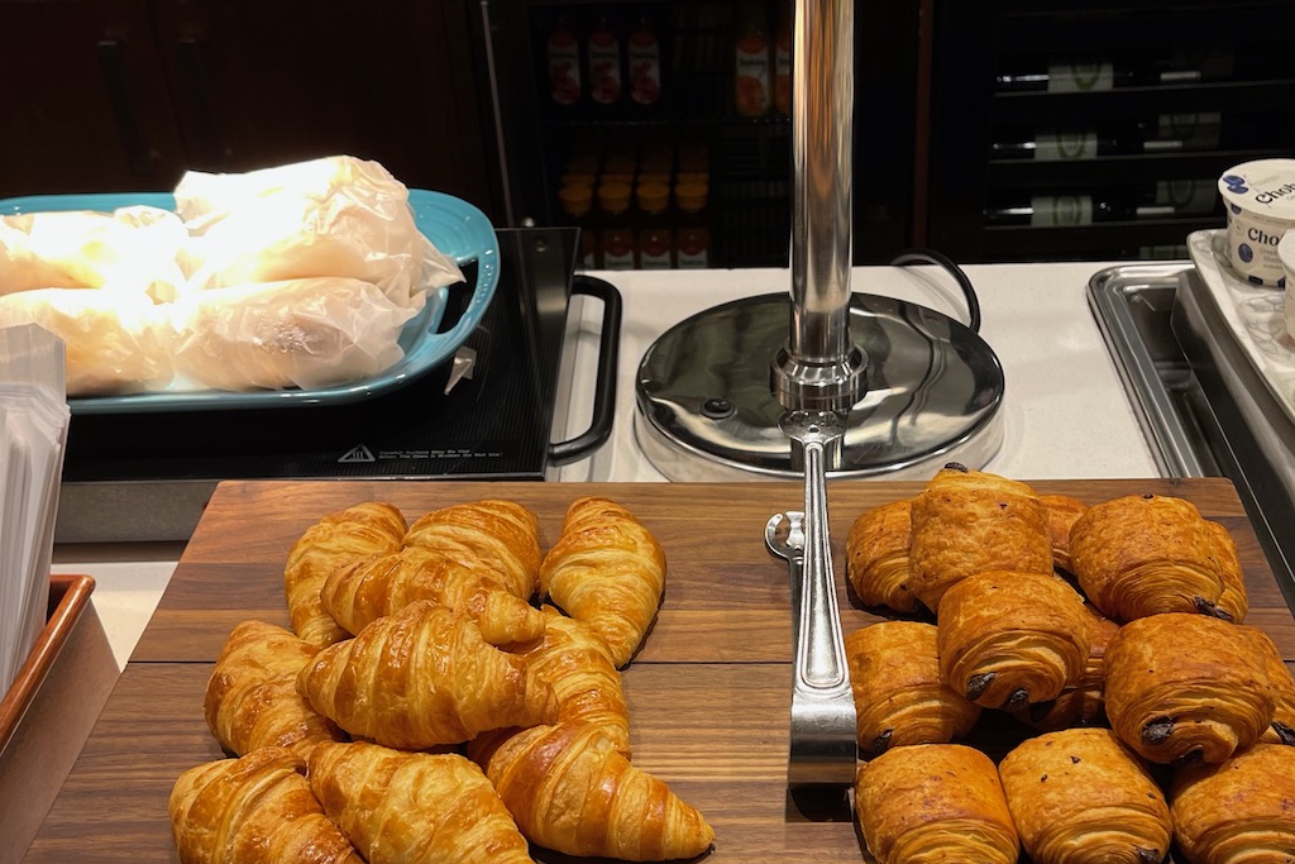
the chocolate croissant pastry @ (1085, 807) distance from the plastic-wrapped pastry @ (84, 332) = 616 mm
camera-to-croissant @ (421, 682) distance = 728 mm
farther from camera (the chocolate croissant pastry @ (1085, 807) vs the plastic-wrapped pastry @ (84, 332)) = the plastic-wrapped pastry
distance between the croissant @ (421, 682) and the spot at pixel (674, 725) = 126 mm
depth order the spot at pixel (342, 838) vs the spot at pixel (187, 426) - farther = the spot at pixel (187, 426)
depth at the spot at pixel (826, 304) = 1004 mm
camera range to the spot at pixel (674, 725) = 801 mm
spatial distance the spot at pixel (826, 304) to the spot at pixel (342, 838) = 448 mm
